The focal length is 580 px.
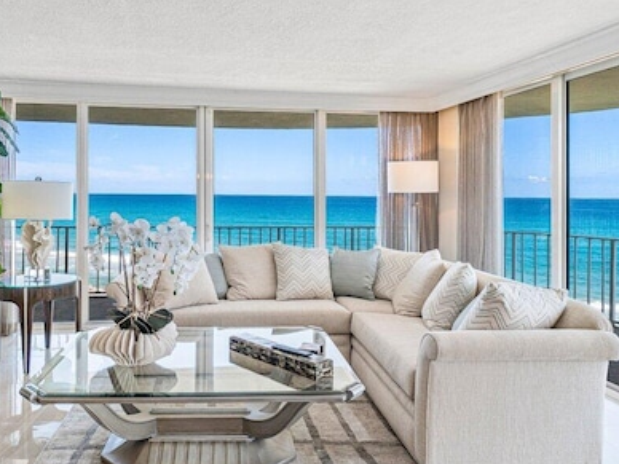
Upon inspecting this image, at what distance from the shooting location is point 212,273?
15.2 ft

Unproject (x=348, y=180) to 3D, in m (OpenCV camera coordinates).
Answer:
(0.40, -0.54, 6.13)

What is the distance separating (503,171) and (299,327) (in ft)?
8.11

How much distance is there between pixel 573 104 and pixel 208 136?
3181mm

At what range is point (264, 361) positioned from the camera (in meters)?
2.91

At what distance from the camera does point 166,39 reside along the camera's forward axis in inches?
144

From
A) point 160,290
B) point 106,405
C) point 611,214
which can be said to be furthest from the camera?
point 611,214

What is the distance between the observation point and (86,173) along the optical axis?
5336 millimetres

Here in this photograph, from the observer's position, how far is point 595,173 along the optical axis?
163 inches

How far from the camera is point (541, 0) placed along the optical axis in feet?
10.1

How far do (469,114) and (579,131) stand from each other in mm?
1474

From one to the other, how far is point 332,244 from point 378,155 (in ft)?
3.49

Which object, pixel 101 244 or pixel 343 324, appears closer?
pixel 101 244

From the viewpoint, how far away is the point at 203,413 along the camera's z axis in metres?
2.76

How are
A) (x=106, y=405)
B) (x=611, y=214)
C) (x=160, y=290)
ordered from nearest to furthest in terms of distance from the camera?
1. (x=106, y=405)
2. (x=160, y=290)
3. (x=611, y=214)

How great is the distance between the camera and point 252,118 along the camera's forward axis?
5839 millimetres

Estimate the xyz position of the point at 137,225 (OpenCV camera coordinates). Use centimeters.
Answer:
(-83, -3, 273)

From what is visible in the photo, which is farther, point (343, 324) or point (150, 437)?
point (343, 324)

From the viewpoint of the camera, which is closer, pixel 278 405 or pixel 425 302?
pixel 278 405

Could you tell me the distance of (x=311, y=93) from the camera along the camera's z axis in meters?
5.74

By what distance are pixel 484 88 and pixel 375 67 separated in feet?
3.72

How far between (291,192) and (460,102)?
187cm

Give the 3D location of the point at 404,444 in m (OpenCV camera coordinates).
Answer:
(0.46, 1.05, 3.04)
